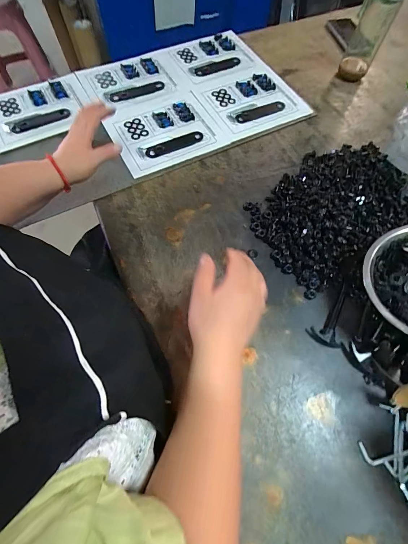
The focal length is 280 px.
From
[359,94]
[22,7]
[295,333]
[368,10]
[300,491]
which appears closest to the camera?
[300,491]

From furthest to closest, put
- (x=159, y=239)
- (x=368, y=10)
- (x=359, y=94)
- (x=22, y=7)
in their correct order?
(x=22, y=7)
(x=359, y=94)
(x=368, y=10)
(x=159, y=239)

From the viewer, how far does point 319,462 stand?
37.2 centimetres

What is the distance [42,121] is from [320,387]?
29.62 inches

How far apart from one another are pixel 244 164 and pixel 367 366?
443 mm

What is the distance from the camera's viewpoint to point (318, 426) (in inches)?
15.28

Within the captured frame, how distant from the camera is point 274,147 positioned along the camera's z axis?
62.1 centimetres

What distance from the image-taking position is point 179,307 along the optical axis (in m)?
0.46

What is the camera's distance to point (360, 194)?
1.782 feet

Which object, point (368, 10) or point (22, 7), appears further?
point (22, 7)

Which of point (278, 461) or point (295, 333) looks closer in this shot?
point (278, 461)

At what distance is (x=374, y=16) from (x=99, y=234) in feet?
2.54

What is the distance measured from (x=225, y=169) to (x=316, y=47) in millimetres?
518

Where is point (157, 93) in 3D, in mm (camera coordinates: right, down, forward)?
(-112, -427, 672)

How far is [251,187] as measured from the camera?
571mm

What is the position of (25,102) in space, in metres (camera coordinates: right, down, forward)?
(-0.411, -0.392, 0.647)

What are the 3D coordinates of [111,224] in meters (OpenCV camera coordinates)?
(-0.171, -0.088, 0.521)

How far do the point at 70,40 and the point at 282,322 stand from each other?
1960 millimetres

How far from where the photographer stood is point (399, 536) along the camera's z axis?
0.34 metres

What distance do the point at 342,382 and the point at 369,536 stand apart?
0.572 ft

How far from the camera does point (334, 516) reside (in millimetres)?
347

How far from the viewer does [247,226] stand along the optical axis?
522mm

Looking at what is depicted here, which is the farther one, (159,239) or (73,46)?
(73,46)
